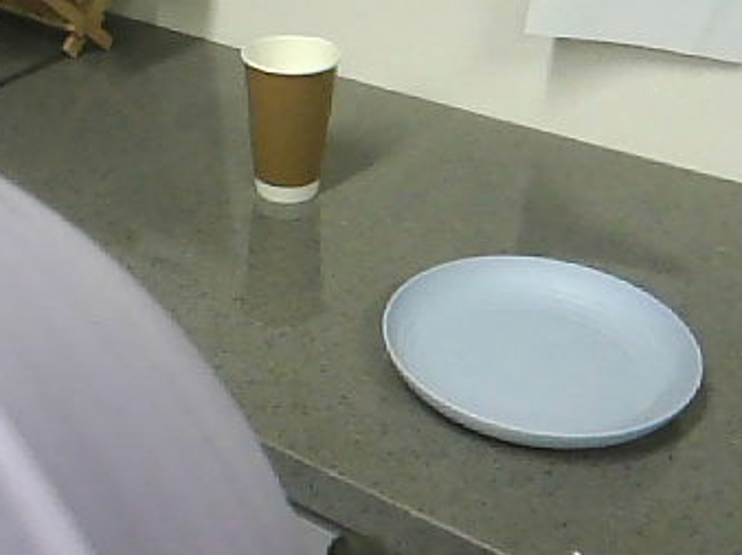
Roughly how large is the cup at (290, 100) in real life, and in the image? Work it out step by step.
Real size ≈ 14.8 cm
Opposite edges: (290, 36), (290, 202)
Size in pixels = 202 - 36 = 166 px
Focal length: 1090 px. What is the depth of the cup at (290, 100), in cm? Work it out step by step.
Depth = focal length · real size / size in pixels = 1090 · 14.8 / 166 = 97.2 cm
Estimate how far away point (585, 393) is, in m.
0.753
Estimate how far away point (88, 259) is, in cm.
9.8
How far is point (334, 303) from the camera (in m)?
0.852
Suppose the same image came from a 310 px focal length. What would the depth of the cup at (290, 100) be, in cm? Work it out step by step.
Depth = focal length · real size / size in pixels = 310 · 14.8 / 166 = 27.6 cm
